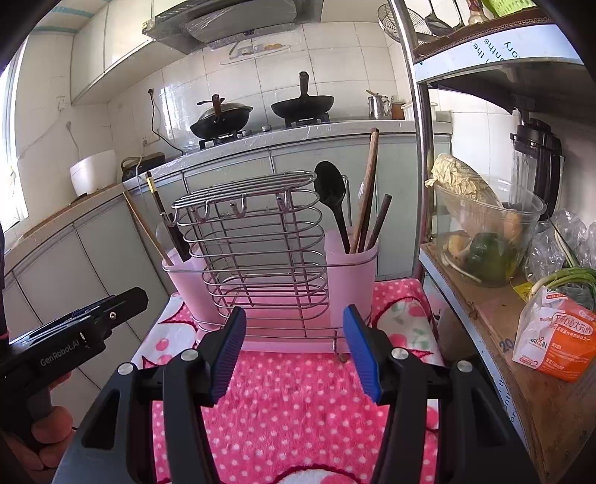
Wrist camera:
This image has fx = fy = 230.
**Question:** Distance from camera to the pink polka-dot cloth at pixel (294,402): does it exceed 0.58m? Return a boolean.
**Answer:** false

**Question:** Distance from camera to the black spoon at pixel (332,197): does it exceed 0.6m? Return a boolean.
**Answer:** false

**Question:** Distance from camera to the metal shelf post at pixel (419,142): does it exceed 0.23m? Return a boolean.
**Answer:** true

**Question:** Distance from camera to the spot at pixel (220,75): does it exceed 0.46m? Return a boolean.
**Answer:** true

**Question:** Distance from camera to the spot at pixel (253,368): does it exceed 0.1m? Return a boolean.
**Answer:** true

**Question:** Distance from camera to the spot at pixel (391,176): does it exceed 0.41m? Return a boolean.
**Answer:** true

